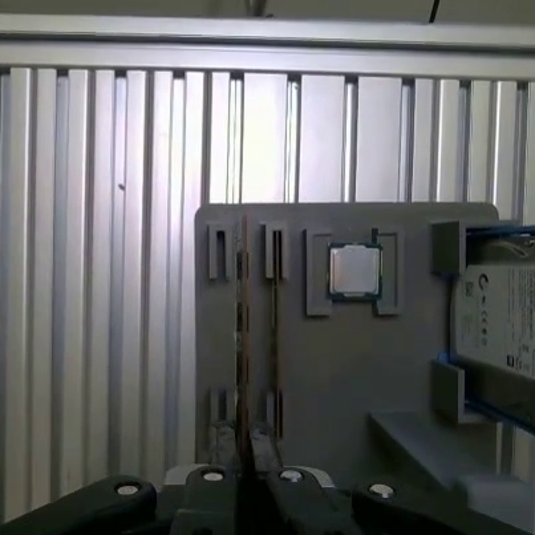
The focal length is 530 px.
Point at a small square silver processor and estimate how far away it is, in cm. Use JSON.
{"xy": [353, 263], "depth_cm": 34.0}
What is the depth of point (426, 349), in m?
0.353
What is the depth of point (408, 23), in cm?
35.3
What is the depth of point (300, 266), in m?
0.349
